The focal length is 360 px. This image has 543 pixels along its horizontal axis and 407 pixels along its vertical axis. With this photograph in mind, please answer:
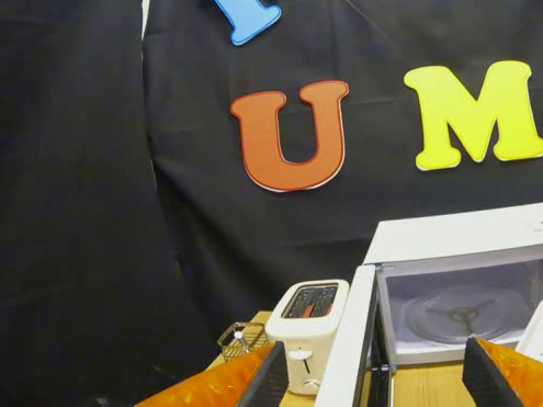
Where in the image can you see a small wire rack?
[242,337]

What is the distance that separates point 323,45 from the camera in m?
0.81

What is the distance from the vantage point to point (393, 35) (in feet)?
2.46

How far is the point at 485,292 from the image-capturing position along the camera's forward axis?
0.56 meters

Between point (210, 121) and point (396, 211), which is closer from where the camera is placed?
point (396, 211)

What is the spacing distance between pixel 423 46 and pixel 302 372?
2.772 ft

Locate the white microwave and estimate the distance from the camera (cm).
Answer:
[496,258], 39.9 cm

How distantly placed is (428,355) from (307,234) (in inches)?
17.78

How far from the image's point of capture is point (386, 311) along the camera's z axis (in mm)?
482

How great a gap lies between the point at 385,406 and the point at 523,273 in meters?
0.37

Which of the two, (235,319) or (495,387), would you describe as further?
(235,319)

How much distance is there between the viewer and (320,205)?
0.85 m

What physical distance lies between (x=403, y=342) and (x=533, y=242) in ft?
1.00

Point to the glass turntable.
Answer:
(464,313)

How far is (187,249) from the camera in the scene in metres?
0.96

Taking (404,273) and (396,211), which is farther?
(396,211)

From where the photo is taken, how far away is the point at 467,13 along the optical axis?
26.33 inches

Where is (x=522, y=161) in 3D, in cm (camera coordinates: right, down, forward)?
(59.5, -11.7, 67.8)

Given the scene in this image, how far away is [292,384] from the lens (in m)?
0.50

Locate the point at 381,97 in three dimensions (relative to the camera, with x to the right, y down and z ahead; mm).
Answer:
(254, -295, 782)

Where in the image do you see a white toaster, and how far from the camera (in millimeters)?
(308, 324), 485 millimeters
